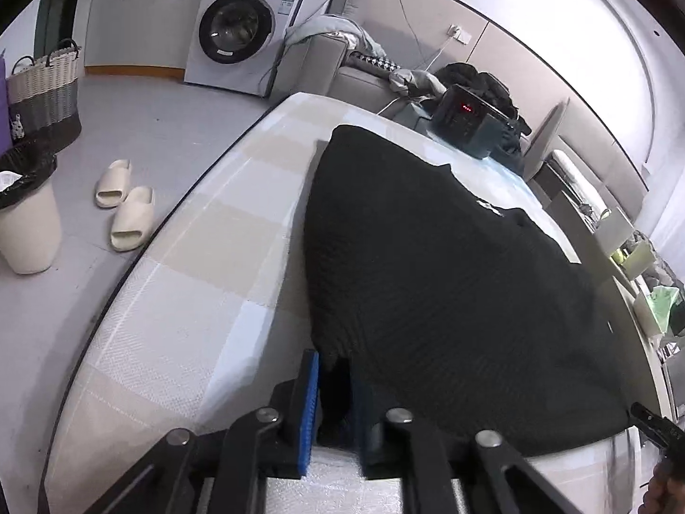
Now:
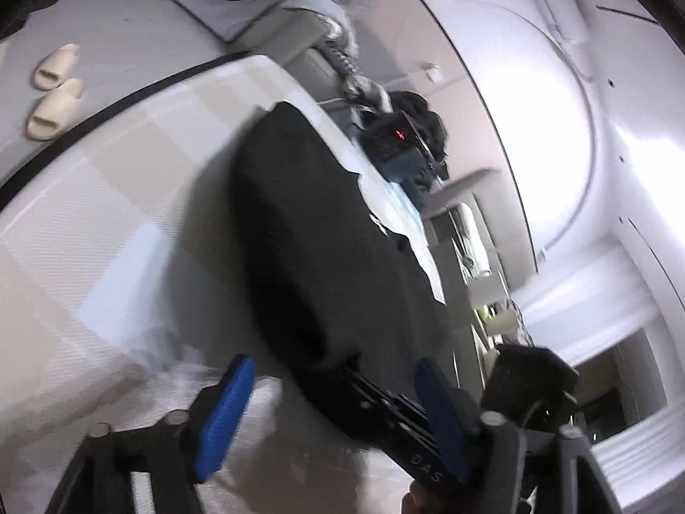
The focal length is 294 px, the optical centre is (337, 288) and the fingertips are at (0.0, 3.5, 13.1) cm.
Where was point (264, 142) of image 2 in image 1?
[339, 172]
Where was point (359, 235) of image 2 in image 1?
[473, 226]
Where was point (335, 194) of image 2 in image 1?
[433, 194]
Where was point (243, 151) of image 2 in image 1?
[320, 190]
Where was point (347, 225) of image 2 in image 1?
[457, 220]
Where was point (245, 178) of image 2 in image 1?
[331, 216]
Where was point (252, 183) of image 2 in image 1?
[340, 218]
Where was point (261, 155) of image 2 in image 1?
[340, 186]
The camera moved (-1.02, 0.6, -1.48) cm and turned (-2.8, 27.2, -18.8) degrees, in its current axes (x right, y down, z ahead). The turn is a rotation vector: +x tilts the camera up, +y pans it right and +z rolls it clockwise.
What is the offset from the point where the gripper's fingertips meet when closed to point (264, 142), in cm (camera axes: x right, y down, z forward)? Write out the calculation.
In image 1: (339, 172)
Lens distortion: too large to triangulate
Depth ≈ 27.6 cm
Right of the camera ≈ -7.7 cm
Down from the camera ≈ -15.4 cm
Offset = (right, down, depth) - fingertips = (-7.7, -15.4, 27.6) - (0.0, 3.5, 13.1) = (-7.7, -18.9, 14.5) cm
Would closing now pinch that exact spot? no
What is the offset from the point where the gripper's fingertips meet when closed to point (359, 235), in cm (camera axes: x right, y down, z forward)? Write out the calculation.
In image 1: (473, 226)
Lens distortion: too large to triangulate
Depth ≈ 36.0 cm
Right of the camera = (x - centre x) · depth / focal length = (359 - 337) · 36.0 / 294 = 2.7 cm
Down from the camera = (y - centre y) · depth / focal length = (235 - 288) · 36.0 / 294 = -6.5 cm
Offset = (right, down, depth) - fingertips = (2.7, -6.5, 36.0) - (0.0, 3.5, 13.1) = (2.7, -10.0, 22.9) cm
Would closing now pinch that exact spot? no
